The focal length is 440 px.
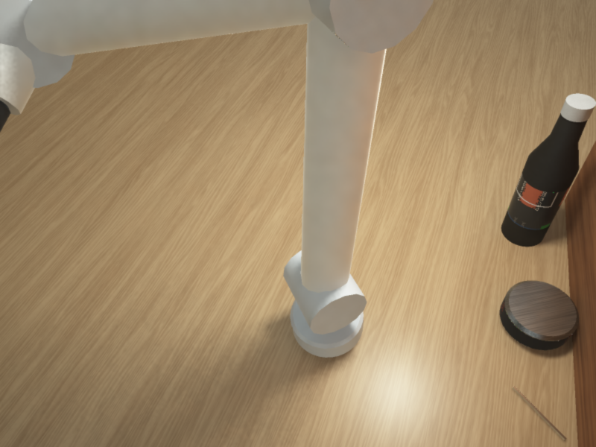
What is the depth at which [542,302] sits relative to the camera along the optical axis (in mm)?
556

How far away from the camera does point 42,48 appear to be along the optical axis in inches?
14.09

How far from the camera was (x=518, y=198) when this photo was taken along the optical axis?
60.8 centimetres

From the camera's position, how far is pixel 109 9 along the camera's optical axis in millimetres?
314

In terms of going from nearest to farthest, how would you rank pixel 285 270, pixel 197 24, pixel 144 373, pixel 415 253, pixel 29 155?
pixel 197 24 → pixel 285 270 → pixel 144 373 → pixel 415 253 → pixel 29 155

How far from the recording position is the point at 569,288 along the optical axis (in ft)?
1.976

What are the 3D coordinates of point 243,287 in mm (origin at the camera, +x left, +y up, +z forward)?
(81, -95, 658)

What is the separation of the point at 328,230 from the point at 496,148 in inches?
20.34

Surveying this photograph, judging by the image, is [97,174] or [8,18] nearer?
[8,18]

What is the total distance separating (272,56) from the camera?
1075mm

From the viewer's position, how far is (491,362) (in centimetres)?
54.9

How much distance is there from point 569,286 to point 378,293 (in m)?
0.257

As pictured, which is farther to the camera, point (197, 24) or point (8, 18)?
point (8, 18)

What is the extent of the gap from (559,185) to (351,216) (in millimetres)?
316

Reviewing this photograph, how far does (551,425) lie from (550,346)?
92 millimetres

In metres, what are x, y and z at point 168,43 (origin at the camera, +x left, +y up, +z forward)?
(0.342, 0.477, 1.174)

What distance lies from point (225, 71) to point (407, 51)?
428mm

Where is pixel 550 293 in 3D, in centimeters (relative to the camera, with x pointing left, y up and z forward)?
(-32.1, -8.9, 56.2)

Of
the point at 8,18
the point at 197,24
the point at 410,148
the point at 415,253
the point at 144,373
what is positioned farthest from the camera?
the point at 410,148

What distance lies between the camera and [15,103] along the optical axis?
361 mm

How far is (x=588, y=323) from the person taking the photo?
0.517 m

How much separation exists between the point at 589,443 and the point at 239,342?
1.350 ft
